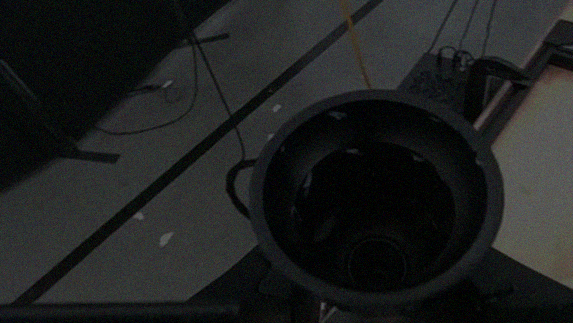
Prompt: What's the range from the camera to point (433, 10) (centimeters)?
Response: 209 cm.

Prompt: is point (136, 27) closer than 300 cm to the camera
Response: yes

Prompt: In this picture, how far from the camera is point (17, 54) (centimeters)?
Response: 165 cm.

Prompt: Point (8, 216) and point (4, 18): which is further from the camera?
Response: Looks like point (8, 216).

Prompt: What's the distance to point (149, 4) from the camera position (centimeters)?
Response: It's 203 cm away.

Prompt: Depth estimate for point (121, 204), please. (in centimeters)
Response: Looks like 173 cm.

